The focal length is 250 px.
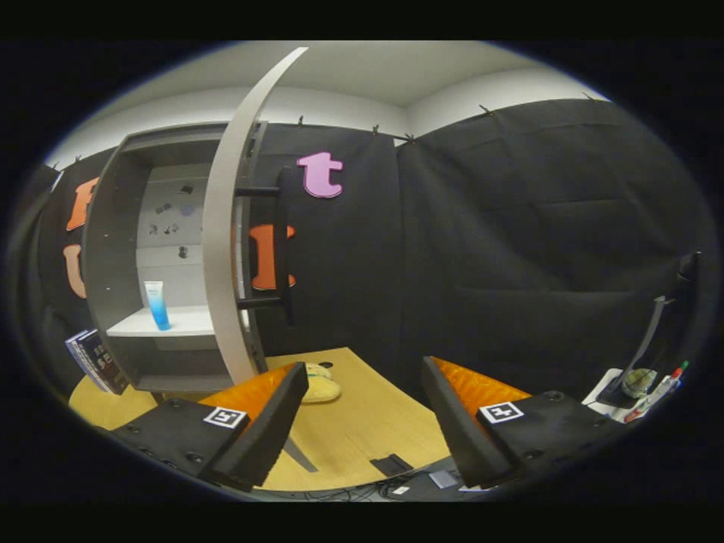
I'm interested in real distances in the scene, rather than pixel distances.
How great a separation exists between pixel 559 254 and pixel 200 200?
124.2cm

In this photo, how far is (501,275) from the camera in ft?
2.842

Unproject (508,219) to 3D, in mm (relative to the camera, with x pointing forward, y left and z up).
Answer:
(836, -578, 240)

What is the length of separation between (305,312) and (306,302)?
0.177ft

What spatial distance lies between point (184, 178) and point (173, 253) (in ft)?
0.970

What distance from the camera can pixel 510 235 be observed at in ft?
2.742

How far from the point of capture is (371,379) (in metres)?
0.783

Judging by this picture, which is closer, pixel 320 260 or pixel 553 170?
pixel 553 170

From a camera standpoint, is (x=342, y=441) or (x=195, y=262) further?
(x=195, y=262)

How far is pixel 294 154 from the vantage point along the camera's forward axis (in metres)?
1.042

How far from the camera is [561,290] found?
2.169 ft

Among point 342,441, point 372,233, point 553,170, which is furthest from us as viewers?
point 372,233

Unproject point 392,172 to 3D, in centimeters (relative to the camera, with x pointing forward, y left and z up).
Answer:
(124.0, -16.5, 62.1)

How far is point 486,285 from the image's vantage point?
0.920 metres

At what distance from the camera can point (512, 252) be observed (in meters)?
0.833

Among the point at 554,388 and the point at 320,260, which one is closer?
the point at 554,388

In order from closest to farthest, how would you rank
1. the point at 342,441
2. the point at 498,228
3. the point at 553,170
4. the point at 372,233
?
the point at 342,441
the point at 553,170
the point at 498,228
the point at 372,233

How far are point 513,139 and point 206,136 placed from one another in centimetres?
110.9

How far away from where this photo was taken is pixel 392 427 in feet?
1.689

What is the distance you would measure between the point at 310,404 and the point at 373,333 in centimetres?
66.1

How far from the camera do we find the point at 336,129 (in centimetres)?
112.9

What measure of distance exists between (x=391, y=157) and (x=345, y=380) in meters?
1.271

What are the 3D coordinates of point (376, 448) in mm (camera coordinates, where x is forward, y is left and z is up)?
(430, -34, -469)
